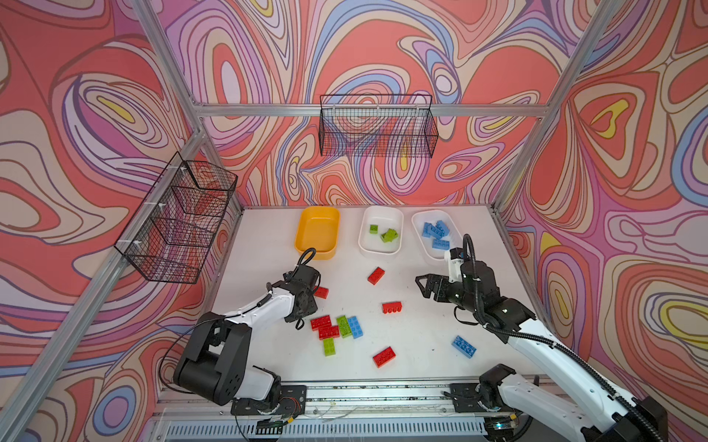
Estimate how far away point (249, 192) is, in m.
1.222
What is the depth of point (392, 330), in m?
0.881
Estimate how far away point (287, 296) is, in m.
0.618
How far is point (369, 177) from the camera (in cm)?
118.3
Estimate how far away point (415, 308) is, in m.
0.924
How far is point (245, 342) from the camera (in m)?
0.450
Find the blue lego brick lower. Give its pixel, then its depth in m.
(438, 232), 1.116 m
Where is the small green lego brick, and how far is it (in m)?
(391, 234), 1.089 m
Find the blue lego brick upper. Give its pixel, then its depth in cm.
(428, 230), 111.4 cm
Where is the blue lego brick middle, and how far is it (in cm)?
(439, 244), 108.5 cm
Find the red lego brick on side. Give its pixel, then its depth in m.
(387, 307), 0.900 m
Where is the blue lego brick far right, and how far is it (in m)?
(463, 347), 0.825 m
